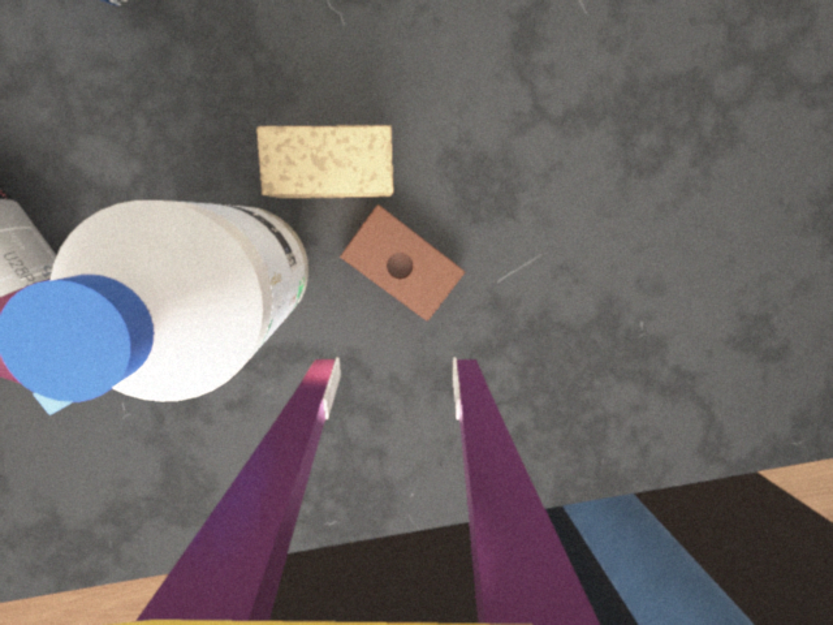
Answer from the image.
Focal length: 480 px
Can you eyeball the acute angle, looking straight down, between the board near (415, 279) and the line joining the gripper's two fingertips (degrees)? 38
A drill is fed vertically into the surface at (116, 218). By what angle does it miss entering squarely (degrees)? 57
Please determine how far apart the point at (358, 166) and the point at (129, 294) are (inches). 5
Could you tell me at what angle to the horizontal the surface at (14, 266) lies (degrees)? 58
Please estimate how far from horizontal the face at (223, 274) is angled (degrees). 56
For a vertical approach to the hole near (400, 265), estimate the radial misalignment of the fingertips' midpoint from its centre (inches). 1
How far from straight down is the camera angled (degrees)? 12
